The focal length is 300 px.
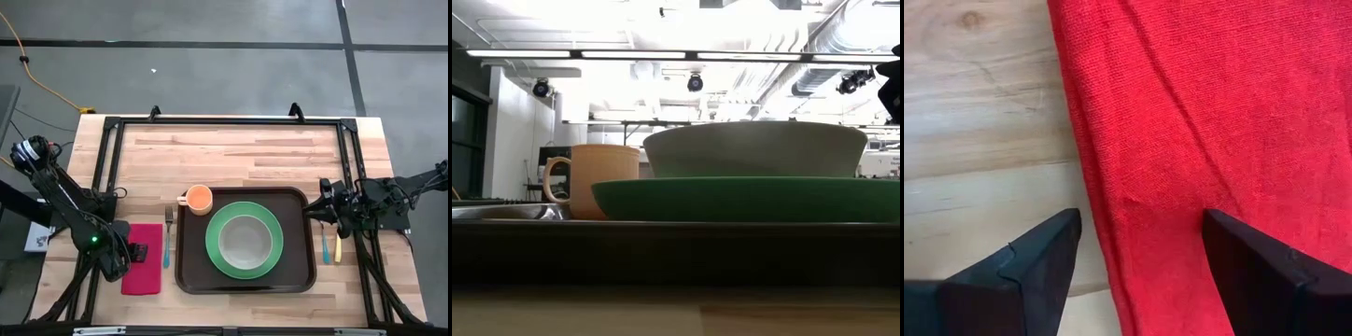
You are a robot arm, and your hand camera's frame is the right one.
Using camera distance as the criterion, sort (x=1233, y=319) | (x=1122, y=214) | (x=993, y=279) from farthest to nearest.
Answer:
1. (x=1122, y=214)
2. (x=1233, y=319)
3. (x=993, y=279)

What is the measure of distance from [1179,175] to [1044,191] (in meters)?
0.048

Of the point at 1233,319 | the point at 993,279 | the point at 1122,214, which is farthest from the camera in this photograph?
the point at 1122,214

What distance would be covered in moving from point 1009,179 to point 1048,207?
0.054 ft

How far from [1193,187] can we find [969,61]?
0.084 m

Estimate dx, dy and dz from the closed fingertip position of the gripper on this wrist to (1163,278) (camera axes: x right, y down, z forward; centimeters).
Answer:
(0.9, 2.3, 0.9)

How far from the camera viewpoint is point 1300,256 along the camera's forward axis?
0.072 metres

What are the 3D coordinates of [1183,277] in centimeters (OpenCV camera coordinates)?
(2.2, 4.4, 12.1)

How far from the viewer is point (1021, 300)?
0.195 ft

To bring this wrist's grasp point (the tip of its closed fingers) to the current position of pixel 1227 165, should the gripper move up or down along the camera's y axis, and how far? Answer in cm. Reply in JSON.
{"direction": "up", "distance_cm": 2.1}

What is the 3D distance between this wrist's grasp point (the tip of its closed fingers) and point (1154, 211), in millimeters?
6

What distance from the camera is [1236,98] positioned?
0.349ft

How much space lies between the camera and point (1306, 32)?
0.104 m

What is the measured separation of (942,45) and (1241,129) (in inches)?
3.92

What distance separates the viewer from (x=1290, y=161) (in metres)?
0.117

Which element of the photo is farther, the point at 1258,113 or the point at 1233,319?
the point at 1258,113

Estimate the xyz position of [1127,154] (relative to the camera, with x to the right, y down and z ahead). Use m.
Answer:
(0.000, -0.004, 0.100)

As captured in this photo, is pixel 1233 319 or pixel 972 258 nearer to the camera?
pixel 1233 319

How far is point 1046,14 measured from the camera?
0.283 feet

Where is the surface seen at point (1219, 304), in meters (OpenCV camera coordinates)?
(0.038, 0.057, 0.127)

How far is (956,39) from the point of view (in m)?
0.084

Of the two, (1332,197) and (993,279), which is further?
(1332,197)

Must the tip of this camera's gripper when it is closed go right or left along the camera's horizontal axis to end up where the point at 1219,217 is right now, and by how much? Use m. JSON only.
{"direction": "right", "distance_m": 0.023}

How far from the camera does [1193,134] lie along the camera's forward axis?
0.106 m

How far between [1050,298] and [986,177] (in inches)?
1.82

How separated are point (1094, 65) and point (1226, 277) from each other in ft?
0.237

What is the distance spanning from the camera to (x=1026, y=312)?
0.062 meters
